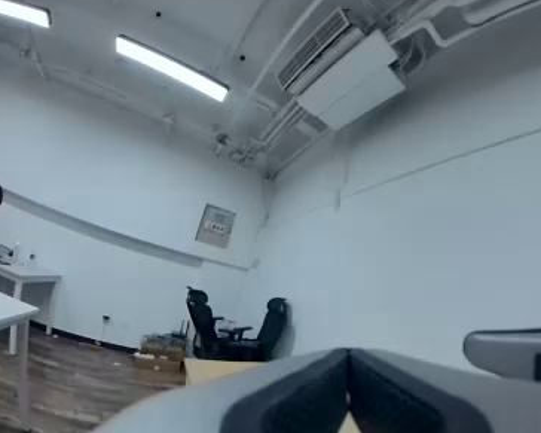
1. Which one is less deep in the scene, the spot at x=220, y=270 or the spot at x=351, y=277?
spot at x=351, y=277
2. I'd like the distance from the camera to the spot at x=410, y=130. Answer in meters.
1.44
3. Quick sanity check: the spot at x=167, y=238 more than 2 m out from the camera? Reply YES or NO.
YES
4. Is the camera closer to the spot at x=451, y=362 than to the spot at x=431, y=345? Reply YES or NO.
YES
